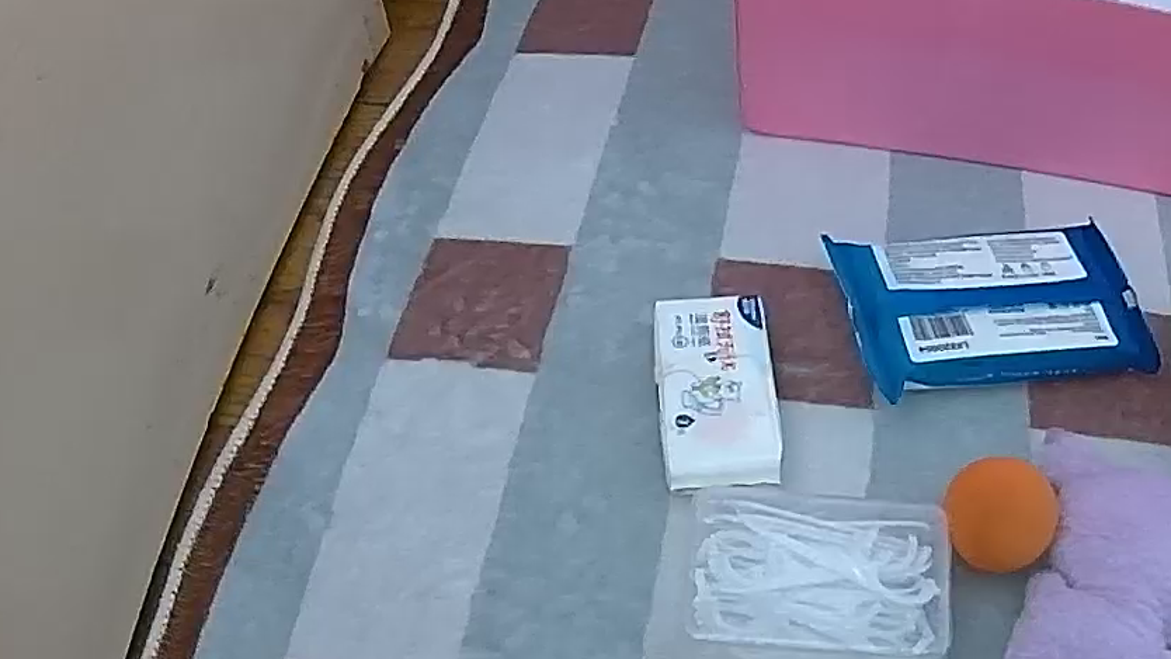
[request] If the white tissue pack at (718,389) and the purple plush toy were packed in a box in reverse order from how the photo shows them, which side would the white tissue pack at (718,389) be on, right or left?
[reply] right
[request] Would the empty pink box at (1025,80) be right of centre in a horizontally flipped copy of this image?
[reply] no
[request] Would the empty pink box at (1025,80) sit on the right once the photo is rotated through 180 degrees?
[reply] no
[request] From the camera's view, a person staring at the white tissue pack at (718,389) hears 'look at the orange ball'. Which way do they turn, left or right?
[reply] right
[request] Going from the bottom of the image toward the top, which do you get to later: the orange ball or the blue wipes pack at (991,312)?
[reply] the blue wipes pack
